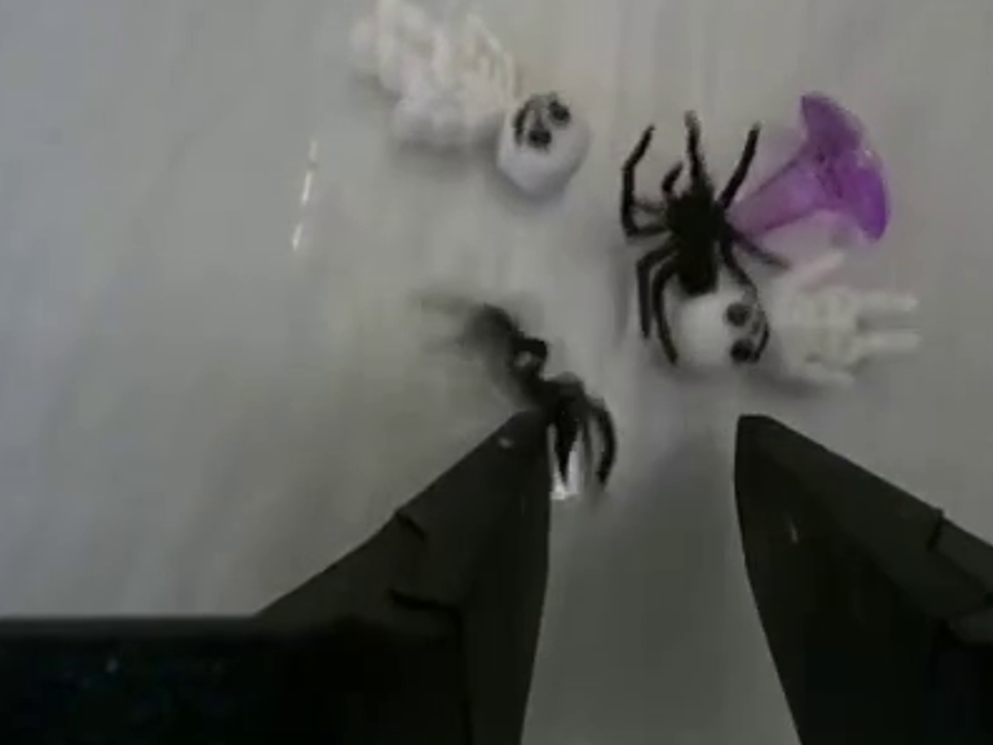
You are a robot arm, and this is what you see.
Suppose you tipped the photo onto its side so its top edge faced right. Which of the larger black spider at column 688, row 239 or the small black plastic spider at column 545, row 392 would sit nearer the left edge?

the small black plastic spider

If the photo were flipped horizontally, which side would the larger black spider at column 688, row 239 be on, left or right?

left

